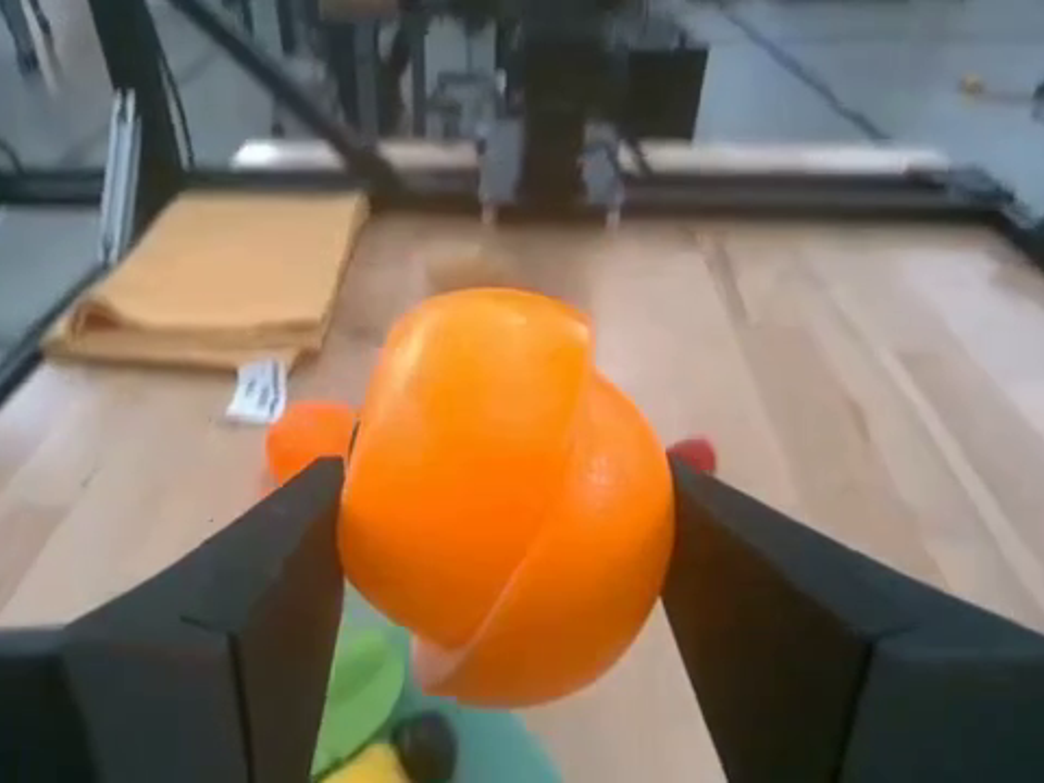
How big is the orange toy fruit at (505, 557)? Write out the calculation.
True size: about 5.5 cm
Edge pixels: (505, 290), (505, 705)
Size in pixels = 705 - 290 = 415 px
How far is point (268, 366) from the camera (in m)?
0.444
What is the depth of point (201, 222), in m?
0.591
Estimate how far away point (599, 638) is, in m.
0.085
